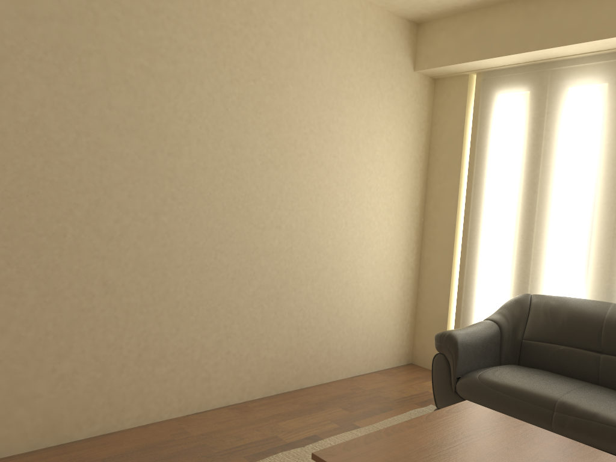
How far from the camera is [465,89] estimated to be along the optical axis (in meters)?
4.54

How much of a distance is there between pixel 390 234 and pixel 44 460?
2992mm

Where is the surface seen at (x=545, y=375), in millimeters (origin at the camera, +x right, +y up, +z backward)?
(1460, -886, -3281)

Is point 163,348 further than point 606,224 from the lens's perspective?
No

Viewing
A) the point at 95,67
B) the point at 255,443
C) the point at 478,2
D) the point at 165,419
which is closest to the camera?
the point at 95,67

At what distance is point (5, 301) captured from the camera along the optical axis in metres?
2.69

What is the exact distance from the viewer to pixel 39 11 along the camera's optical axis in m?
2.67

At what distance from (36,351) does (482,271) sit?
10.7 ft

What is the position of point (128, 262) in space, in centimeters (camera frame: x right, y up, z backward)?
(-104, -18, -309)

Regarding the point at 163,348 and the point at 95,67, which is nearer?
the point at 95,67

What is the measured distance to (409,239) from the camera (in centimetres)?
476

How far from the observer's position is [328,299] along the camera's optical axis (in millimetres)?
4169

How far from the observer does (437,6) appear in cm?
415

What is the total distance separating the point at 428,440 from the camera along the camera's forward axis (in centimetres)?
220

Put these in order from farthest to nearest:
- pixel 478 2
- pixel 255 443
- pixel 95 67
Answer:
1. pixel 478 2
2. pixel 255 443
3. pixel 95 67

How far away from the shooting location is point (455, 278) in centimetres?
467

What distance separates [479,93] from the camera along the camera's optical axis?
14.6 feet

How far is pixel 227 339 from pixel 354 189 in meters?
1.55

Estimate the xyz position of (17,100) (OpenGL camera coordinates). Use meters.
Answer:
(-1.44, 0.65, -2.64)

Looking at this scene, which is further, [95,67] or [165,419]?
[165,419]

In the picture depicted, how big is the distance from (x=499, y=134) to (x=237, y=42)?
221 cm

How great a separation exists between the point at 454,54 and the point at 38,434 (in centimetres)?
390

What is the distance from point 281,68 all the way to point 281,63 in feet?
0.12
